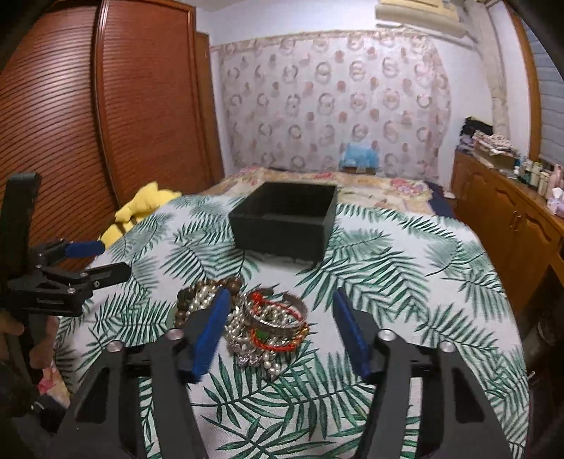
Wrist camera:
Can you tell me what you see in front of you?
I see a table with a green leaf-print cover holding a heap of beads and an open black container, with a patterned curtain, wooden cabinets and what looks like a bed behind it.
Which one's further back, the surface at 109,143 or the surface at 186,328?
The surface at 109,143
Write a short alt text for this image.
A pile of beaded jewellery and a black bin sit on a leaf-patterned tablecloth in a bedroom.
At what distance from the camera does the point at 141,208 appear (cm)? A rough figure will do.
67 centimeters
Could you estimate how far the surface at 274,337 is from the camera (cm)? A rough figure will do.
17 centimeters
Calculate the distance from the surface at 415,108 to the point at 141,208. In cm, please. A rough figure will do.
218 centimeters
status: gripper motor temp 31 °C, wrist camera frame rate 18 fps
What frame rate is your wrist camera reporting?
18 fps
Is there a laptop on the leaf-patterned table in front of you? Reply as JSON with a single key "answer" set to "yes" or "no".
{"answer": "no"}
